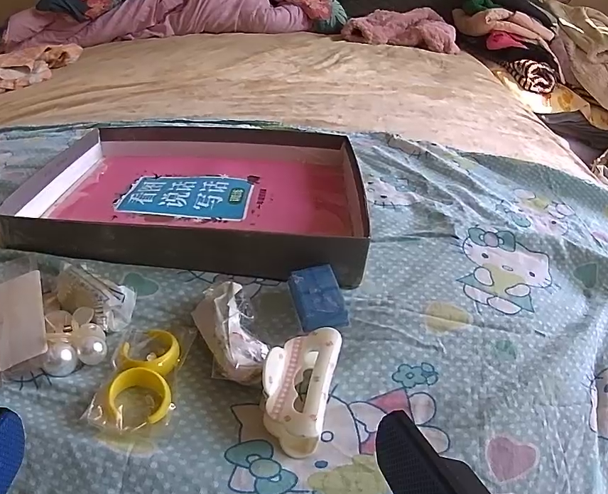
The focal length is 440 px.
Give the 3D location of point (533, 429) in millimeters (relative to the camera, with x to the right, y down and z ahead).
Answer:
(149, 103, 226)

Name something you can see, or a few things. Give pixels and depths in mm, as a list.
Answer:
- light-blue cartoon-print quilt (524, 368): 264 mm

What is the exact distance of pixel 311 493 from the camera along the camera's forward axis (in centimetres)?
19.3

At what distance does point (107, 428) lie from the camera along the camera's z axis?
8.04 inches

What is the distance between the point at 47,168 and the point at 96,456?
1.024ft

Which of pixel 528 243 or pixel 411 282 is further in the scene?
pixel 528 243

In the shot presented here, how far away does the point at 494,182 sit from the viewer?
518mm

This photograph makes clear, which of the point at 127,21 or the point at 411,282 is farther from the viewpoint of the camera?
the point at 127,21

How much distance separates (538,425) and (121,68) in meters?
1.102

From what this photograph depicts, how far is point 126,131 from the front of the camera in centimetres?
48.3

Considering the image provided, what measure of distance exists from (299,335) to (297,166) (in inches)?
9.90

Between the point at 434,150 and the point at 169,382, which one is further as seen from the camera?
the point at 434,150

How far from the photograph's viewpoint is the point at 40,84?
896mm

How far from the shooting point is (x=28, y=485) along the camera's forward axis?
0.565 feet

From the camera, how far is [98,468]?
18.5 cm

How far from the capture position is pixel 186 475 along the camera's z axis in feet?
0.627

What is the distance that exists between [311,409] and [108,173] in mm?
365

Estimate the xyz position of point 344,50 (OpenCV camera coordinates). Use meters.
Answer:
(0.149, -0.593, 1.235)
